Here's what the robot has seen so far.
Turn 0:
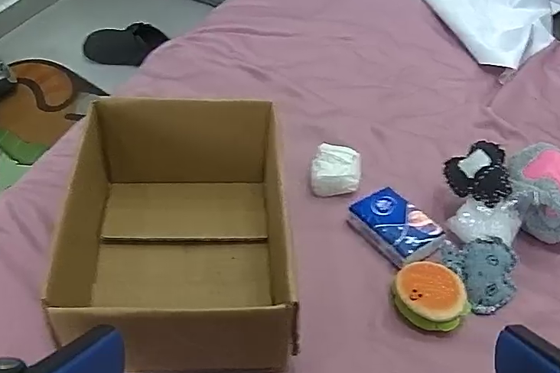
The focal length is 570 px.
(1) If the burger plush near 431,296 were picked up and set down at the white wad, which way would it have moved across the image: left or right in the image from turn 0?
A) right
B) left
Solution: B
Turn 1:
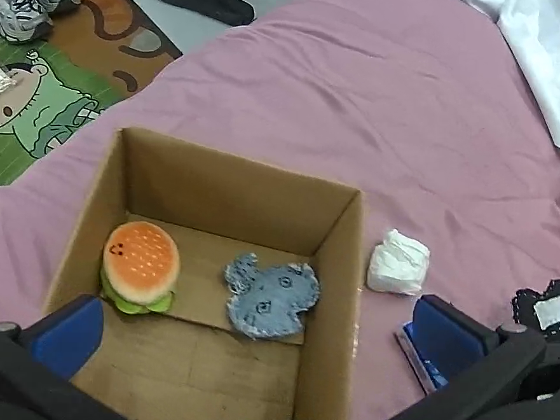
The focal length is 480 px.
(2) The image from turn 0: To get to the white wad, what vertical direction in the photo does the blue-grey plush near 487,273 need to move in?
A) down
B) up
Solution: B
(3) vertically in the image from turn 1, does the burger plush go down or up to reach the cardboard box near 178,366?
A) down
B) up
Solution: A
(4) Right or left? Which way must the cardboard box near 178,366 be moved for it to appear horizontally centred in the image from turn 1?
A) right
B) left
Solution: A
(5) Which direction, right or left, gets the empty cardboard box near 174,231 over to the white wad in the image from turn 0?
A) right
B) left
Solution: A
